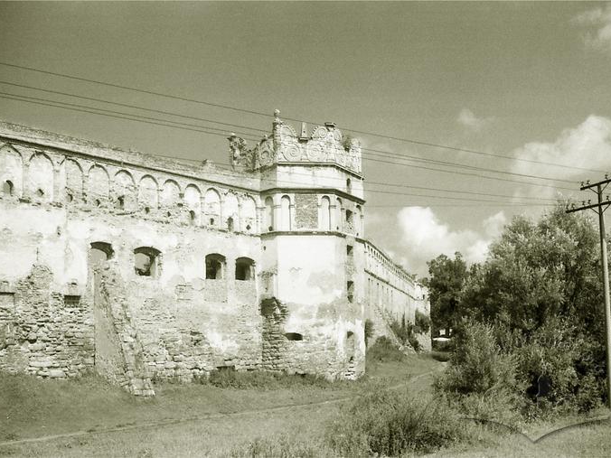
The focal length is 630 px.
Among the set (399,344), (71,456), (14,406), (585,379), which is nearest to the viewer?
(71,456)

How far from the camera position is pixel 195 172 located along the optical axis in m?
26.0

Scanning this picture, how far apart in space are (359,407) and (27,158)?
538 inches

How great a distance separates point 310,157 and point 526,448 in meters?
16.0

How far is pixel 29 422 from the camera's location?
17032mm

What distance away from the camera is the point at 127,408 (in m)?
19.4

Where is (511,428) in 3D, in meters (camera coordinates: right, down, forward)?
(5.32, 5.17, 16.27)

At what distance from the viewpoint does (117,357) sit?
2078 cm

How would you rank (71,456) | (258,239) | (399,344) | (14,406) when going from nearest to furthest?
(71,456) < (14,406) < (258,239) < (399,344)

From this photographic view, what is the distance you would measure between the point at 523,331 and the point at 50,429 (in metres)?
16.2

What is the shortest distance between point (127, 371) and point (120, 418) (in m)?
2.23

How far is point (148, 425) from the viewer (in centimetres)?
1802

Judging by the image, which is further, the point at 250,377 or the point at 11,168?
the point at 250,377

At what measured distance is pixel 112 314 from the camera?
69.8ft

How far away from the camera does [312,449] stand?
45.6ft

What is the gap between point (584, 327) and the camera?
23.0 meters

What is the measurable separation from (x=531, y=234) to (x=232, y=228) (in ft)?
39.7

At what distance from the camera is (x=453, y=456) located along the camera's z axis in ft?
45.6

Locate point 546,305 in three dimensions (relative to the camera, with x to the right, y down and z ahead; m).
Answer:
(8.82, 2.81, 23.01)

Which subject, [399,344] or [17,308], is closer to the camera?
[17,308]

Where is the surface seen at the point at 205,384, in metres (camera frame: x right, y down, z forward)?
(-3.78, 5.89, 23.86)

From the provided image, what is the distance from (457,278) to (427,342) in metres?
9.06

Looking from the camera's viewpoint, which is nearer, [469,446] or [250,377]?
[469,446]
